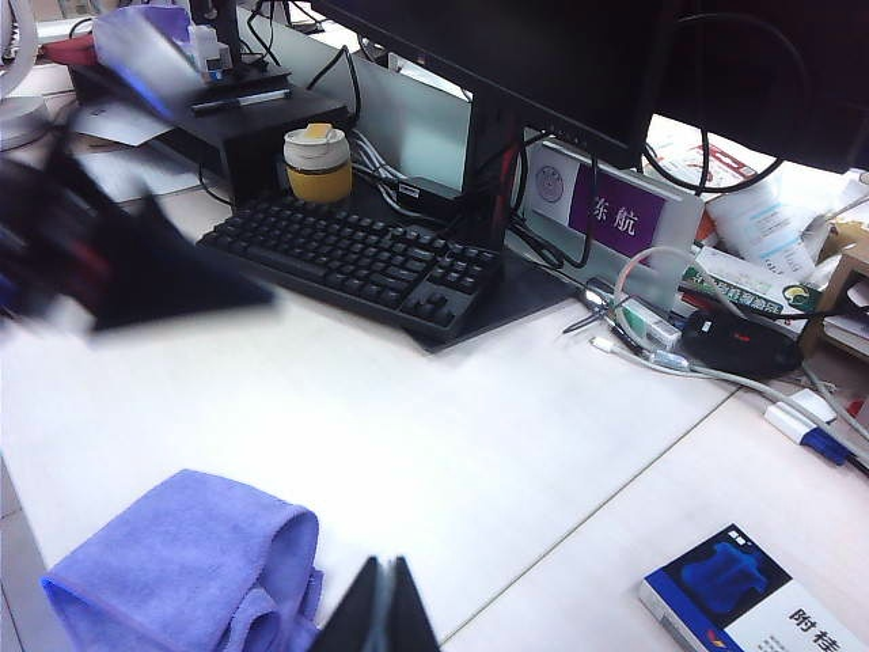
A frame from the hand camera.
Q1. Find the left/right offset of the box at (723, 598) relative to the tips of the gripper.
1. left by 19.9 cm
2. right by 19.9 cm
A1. 2

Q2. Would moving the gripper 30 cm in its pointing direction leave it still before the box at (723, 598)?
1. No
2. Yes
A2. 1

